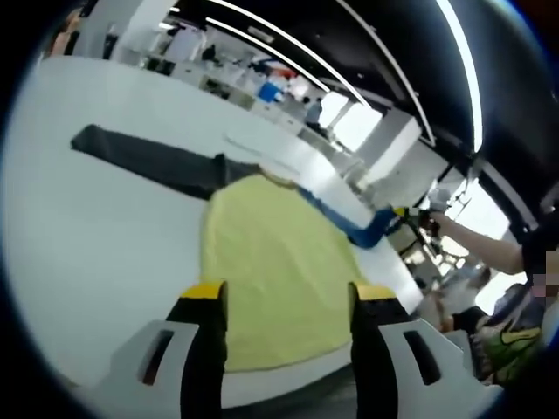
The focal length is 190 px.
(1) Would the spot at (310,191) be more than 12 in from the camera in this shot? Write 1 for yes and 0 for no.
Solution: 1
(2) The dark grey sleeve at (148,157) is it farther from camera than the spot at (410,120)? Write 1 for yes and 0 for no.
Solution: 0
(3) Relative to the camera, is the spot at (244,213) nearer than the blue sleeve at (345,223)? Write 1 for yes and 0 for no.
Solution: 1
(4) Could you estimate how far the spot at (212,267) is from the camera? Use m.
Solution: Somewhere near 0.199 m.
